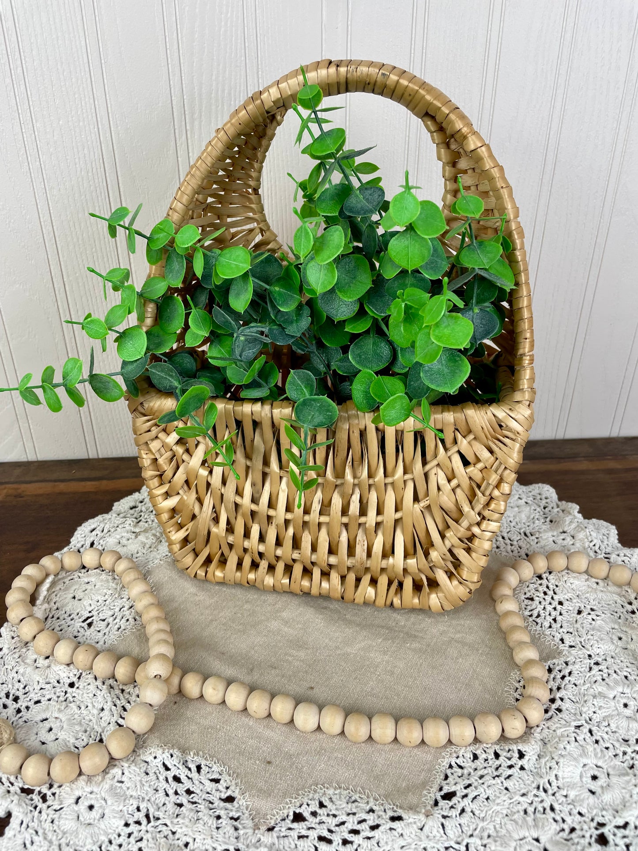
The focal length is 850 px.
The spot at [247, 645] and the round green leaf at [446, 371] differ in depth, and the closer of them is the round green leaf at [446, 371].
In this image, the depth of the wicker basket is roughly 52 centimetres.
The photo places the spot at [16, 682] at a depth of 52 centimetres.
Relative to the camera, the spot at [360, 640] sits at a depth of 55 centimetres.
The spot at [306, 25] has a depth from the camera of 64 centimetres.
